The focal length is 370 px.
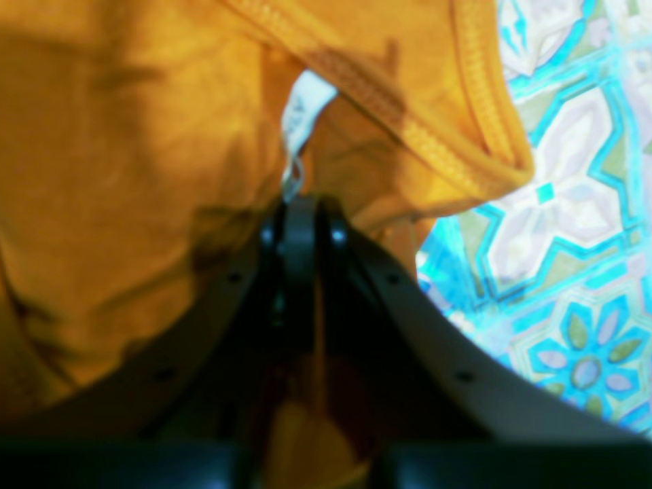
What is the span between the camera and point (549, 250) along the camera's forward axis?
16.6cm

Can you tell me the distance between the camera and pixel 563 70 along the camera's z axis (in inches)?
6.00

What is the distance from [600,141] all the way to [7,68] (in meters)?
0.213

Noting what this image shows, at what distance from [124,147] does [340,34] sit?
76mm

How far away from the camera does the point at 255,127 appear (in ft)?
0.390

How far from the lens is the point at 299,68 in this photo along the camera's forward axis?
11.9 cm

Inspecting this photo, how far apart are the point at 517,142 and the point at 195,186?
0.364ft

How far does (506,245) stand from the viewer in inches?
6.33

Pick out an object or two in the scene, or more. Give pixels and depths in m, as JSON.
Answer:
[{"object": "white label", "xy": [303, 112], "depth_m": 0.121}, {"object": "ribbed collar", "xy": [477, 102], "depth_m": 0.129}]

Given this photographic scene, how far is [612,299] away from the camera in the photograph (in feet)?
0.581

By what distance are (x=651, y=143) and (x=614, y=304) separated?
0.073 m

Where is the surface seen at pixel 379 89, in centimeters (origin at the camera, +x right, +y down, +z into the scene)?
(1.7, -5.0, 12.1)

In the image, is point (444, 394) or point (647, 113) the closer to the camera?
point (444, 394)

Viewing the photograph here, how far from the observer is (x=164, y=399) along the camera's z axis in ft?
0.169

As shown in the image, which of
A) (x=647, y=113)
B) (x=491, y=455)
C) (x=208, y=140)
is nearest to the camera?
(x=491, y=455)

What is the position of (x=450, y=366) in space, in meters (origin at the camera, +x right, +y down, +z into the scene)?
(0.020, 0.020, 0.061)

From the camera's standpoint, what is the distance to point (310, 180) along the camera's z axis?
0.126m

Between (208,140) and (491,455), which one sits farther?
(208,140)
